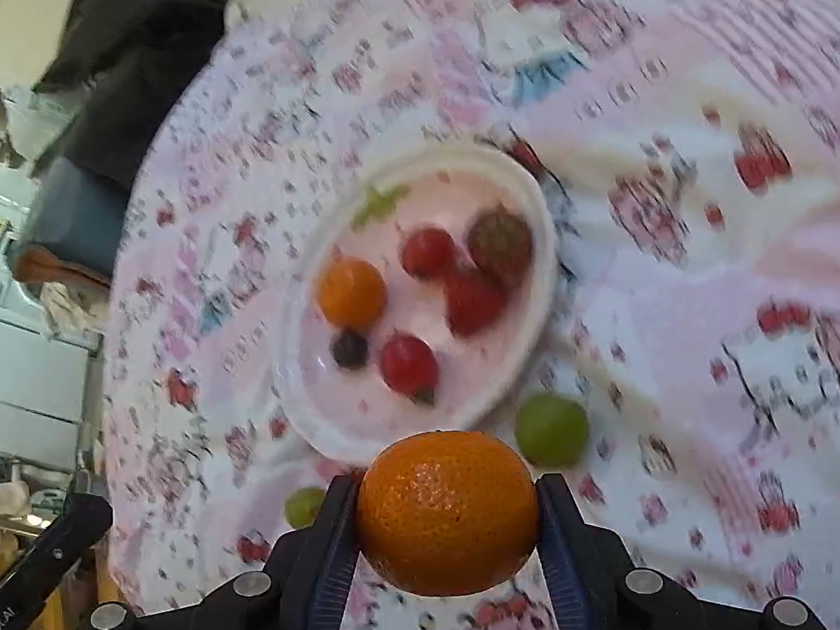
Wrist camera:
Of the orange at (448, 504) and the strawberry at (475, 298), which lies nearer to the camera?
The orange is closest.
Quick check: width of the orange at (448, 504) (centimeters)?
It measures about 3.9 centimetres.
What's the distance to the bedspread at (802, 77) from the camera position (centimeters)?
About 16.4 centimetres.
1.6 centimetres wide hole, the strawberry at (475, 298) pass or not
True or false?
False.
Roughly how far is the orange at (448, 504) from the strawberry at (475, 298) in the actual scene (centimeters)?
Approximately 16.5 centimetres.
